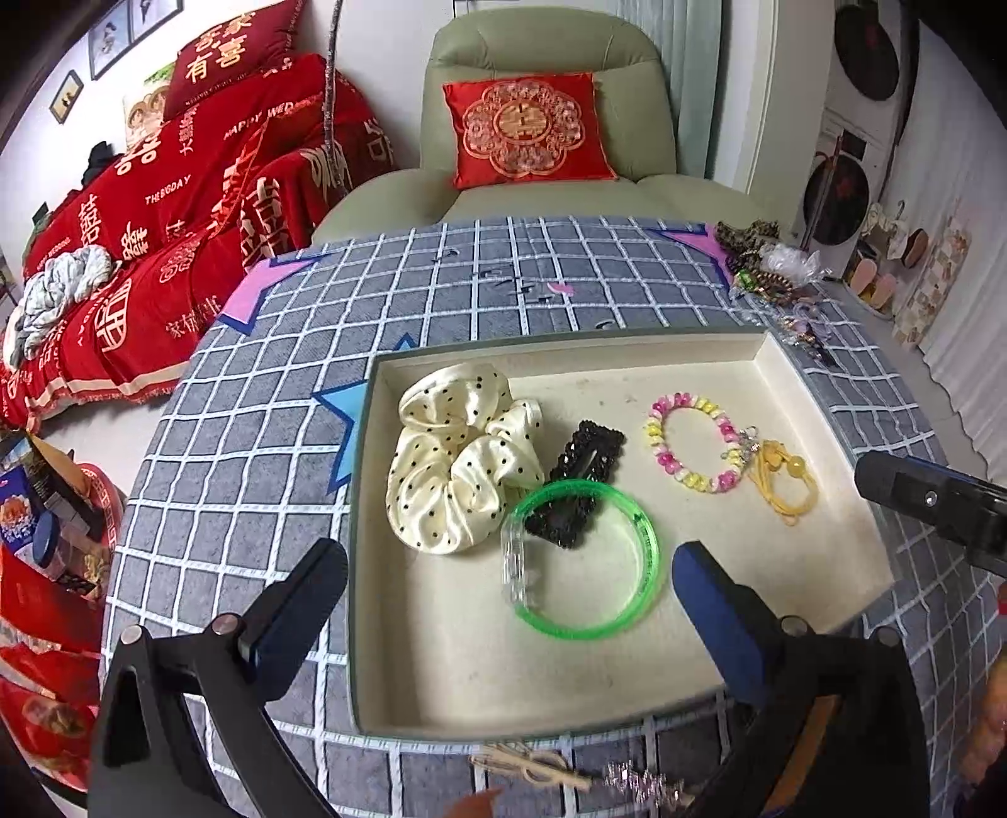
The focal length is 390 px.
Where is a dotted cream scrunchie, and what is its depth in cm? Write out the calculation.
Position in the image: (463, 450)
Edges: (464, 364), (464, 549)
Size in the image = 549 - 364 = 185 px
Real size ~ 8.9 cm
Depth = focal length * real size / size in the image = 390 * 8.9 / 185 = 18.8 cm
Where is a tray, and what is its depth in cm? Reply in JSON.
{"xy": [445, 662], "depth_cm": 15.5}
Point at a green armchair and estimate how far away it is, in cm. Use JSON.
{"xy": [659, 197], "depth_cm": 76.9}
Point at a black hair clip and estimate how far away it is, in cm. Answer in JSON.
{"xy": [592, 452], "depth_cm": 21.3}
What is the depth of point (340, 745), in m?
0.127
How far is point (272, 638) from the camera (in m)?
0.062
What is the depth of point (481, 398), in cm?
19.6
